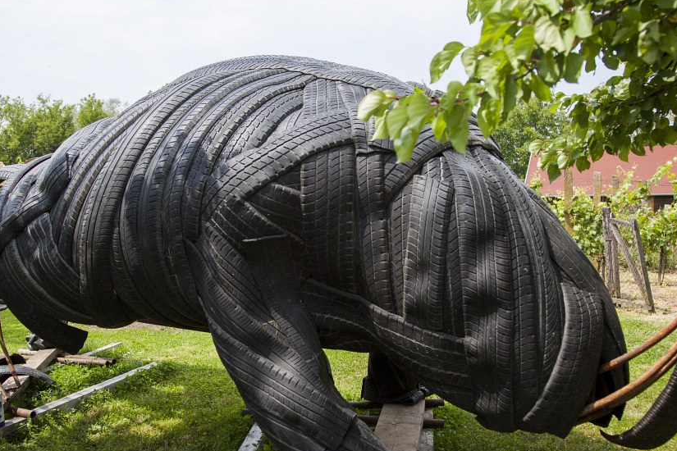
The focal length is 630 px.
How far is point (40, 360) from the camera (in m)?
5.95
